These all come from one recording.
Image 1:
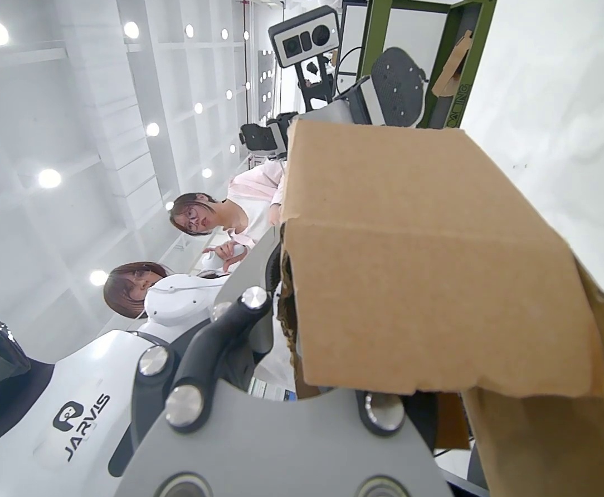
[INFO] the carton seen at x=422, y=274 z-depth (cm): 6.6
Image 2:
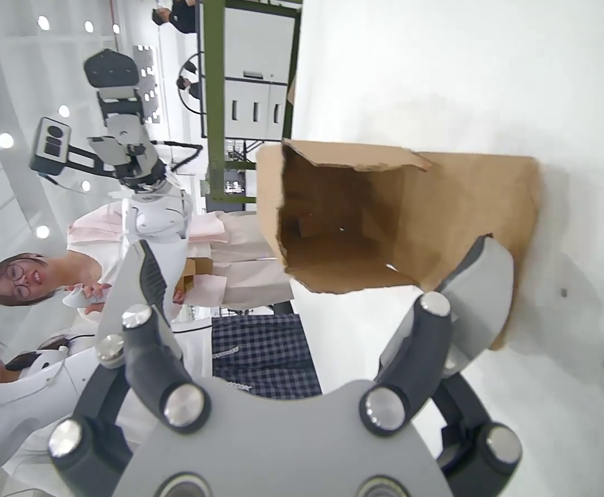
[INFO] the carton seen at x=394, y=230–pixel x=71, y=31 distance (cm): 707.1
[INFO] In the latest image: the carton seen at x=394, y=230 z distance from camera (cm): 16.4
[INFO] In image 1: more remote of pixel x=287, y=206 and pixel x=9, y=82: pixel x=9, y=82
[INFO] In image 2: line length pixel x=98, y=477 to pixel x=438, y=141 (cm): 17.4
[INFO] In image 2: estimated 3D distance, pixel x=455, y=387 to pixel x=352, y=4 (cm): 27.5
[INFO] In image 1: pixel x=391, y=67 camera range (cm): 17.8
